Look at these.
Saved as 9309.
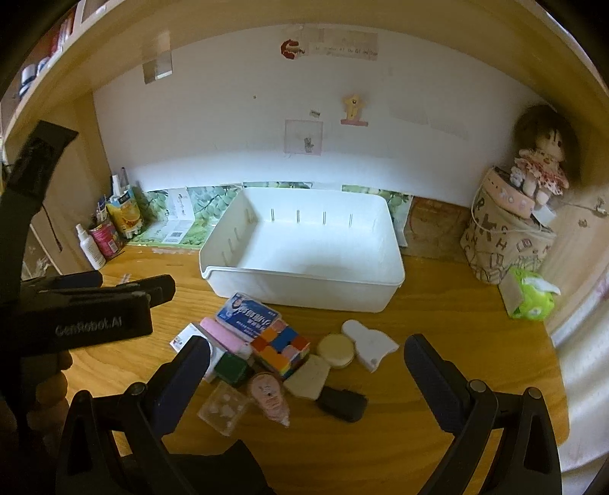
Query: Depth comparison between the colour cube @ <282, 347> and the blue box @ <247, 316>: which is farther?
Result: Farther: the blue box
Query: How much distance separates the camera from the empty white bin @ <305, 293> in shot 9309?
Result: I'd say 13.5 inches.
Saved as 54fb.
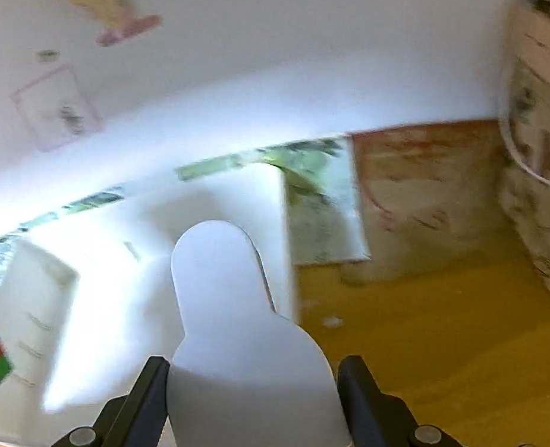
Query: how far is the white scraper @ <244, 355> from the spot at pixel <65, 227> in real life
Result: It comes to 13.5 inches.
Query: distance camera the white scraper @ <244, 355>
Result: The white scraper @ <244, 355> sits about 3.9 inches away.
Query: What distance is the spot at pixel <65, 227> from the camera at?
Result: About 14.1 inches from the camera.
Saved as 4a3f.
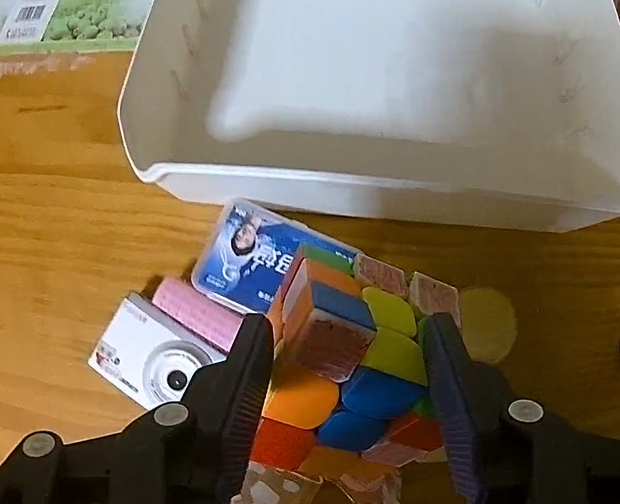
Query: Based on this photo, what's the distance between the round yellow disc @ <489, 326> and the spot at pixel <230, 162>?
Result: Roughly 7.9 inches in a straight line.
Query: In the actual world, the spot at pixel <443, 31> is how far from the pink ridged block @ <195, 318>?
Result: It comes to 11.2 inches.
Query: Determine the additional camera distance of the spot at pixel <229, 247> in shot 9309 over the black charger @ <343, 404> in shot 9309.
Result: It's 7.7 inches farther away.
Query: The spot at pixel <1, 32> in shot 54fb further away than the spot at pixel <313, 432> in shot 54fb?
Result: yep
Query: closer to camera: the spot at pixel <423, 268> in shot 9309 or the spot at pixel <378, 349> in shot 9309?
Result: Should be the spot at pixel <378, 349> in shot 9309.
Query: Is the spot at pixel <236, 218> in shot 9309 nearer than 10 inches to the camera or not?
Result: nope
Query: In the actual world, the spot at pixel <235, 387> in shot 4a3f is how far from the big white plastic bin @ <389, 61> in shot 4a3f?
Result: Approximately 11.6 inches.
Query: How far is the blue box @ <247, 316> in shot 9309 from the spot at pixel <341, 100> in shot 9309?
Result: Roughly 15.6 inches in a straight line.
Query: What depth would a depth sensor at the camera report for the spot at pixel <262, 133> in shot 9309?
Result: About 15.6 inches from the camera.
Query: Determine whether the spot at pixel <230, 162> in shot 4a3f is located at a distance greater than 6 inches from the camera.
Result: yep
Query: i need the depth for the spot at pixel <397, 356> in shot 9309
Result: Roughly 12.4 inches from the viewpoint.
